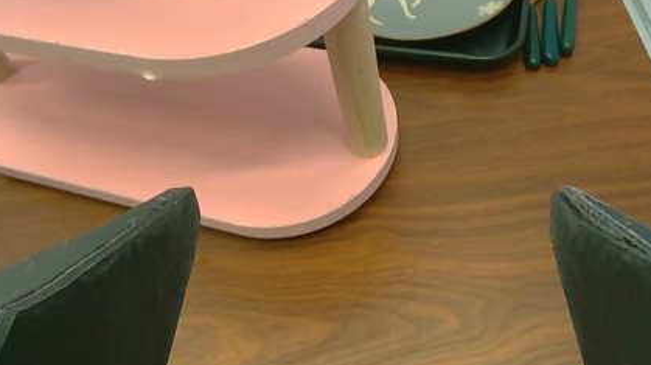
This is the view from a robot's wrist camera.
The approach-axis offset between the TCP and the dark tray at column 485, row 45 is 32 centimetres.
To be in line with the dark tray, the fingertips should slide 10 centimetres to the right.
